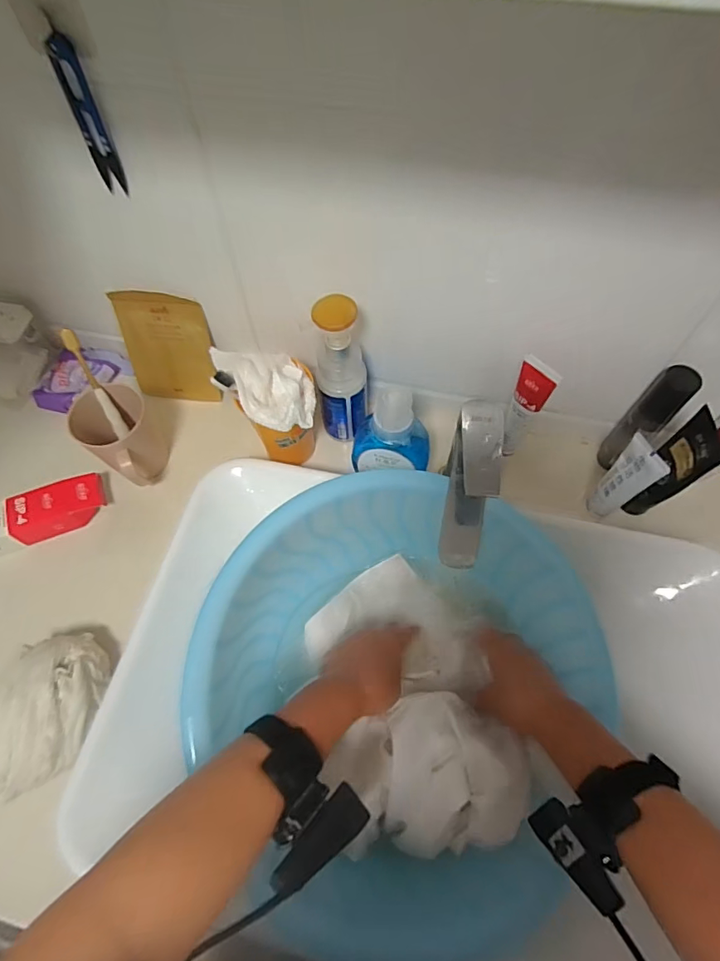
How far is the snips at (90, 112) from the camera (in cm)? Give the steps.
Endpoints: (53, 26), (126, 195)
Actual size: about 15.4 cm
Size in pixels = sqrt((126 - 53)^2 + (195 - 26)^2) = 184 px
Focal length: about 490 px
Depth = focal length * actual size / size in pixels = 490 * 15.4 / 184 = 41.0 cm
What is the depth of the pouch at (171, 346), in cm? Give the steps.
Endpoints: (106, 294), (221, 399)
Actual size: about 19.9 cm
Size in pixels = sqrt((221 - 106)^2 + (399 - 294)^2) = 156 px
Depth = focal length * actual size / size in pixels = 490 * 19.9 / 156 = 62.5 cm
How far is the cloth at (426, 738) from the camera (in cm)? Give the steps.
Endpoints: (366, 569), (456, 855)
Actual size: about 29.1 cm
Size in pixels = sqrt((456 - 366)^2 + (855 - 569)^2) = 300 px
Depth = focal length * actual size / size in pixels = 490 * 29.1 / 300 = 47.5 cm
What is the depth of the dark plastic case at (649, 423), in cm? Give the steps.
Endpoints: (692, 368), (599, 466)
Actual size: about 15.0 cm
Size in pixels = sqrt((692 - 599)^2 + (466 - 368)^2) = 135 px
Depth = focal length * actual size / size in pixels = 490 * 15.0 / 135 = 54.4 cm
